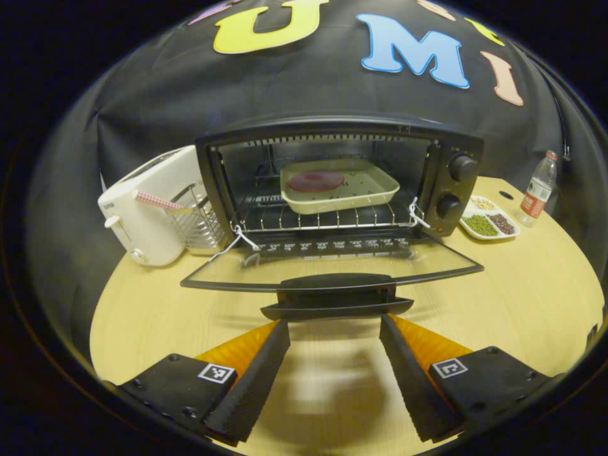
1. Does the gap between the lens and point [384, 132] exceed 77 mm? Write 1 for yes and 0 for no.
1
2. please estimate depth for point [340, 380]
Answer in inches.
5.3 in
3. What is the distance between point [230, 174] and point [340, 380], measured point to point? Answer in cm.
29.5 cm
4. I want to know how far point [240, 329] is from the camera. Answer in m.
0.199 m
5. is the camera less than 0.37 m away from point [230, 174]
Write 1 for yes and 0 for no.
1
